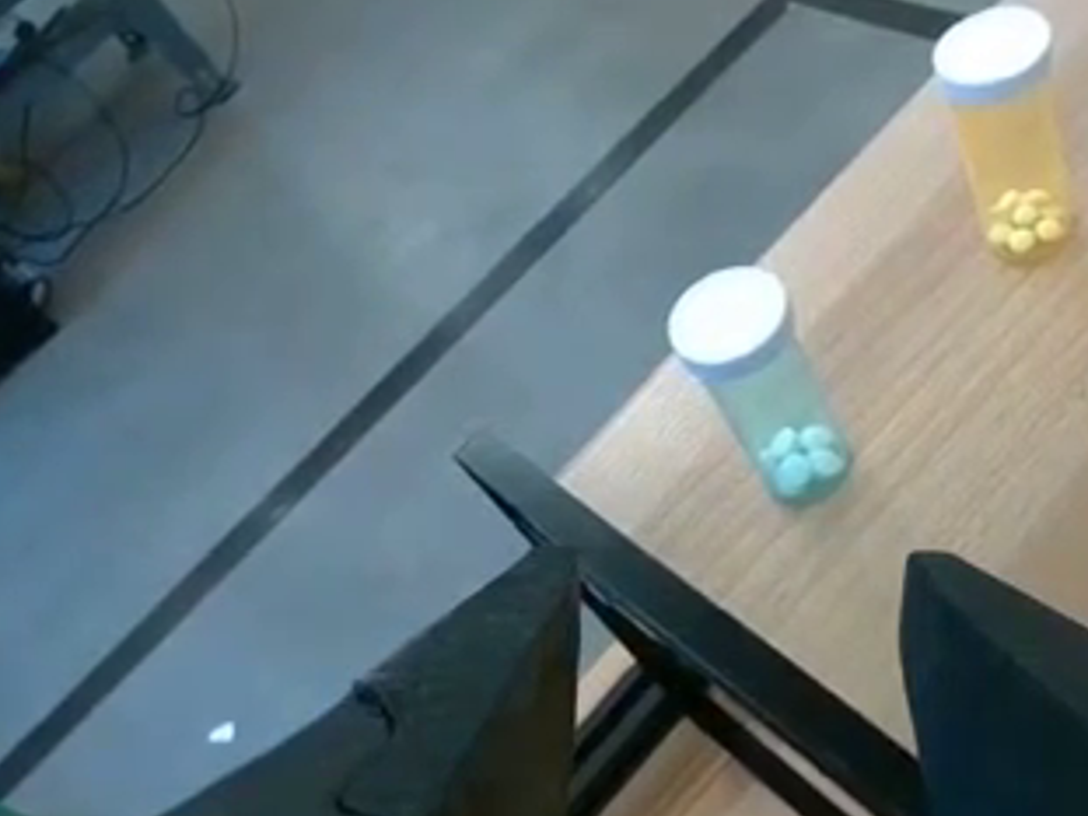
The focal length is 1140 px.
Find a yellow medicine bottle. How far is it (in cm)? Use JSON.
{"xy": [995, 47], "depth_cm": 25.7}
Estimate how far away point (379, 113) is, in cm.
246.2
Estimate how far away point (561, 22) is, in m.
2.383
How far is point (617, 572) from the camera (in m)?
0.246
